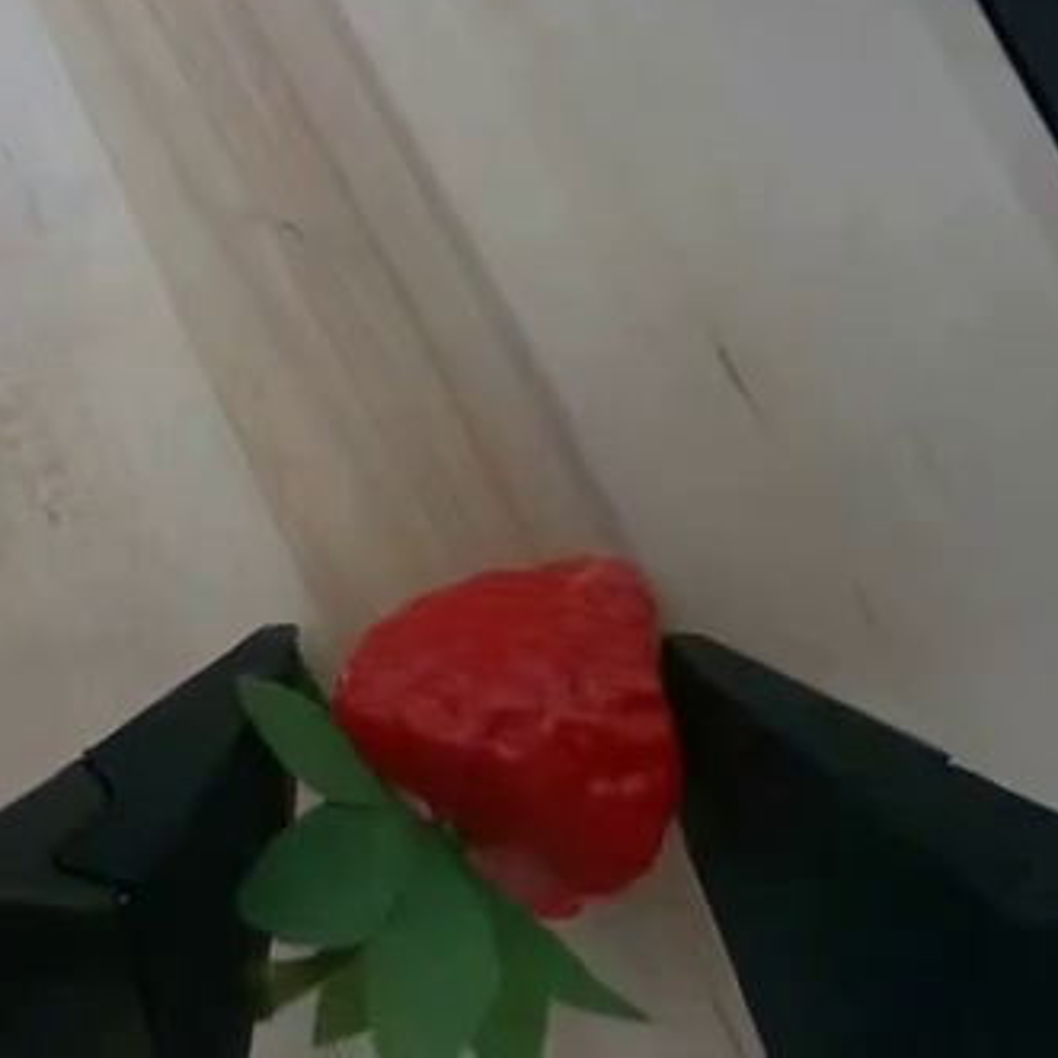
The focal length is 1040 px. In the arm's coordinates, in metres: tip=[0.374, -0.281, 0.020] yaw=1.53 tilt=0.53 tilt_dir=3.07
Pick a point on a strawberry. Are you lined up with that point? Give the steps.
Strawberry: pixel (516, 720)
Spot straight below the gripper: (485, 672)
Offset right in the picture ≈ -0.001 m
Offset up in the picture ≈ -0.004 m
Picture right, in the arm's axes = (cos(yaw), sin(yaw)) = (cos(1.53), sin(1.53)) = (0.041, 0.999)
Picture up, in the arm's axes = (-sin(yaw), cos(yaw)) = (-0.999, 0.041)
Move = offset right · picture right + offset up · picture up = -0.001 · (0.041, 0.999) + (-0.004) · (-0.999, 0.041) = (0.004, -0.001) m
Goal = tip + move = (0.374, -0.281) + (0.004, -0.001) = (0.378, -0.282) m
Distance to move = √(0.004² + (-0.001)²) = 0.004 m
Lined up (within 0.02 m)? 0.004 < 0.02, so yes
